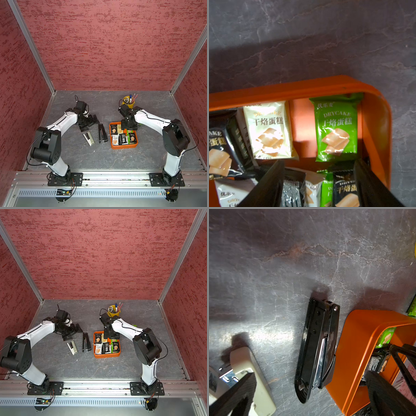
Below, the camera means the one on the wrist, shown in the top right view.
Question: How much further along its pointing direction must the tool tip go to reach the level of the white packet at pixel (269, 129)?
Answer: 32 millimeters.

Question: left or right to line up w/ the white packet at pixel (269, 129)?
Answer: Left.

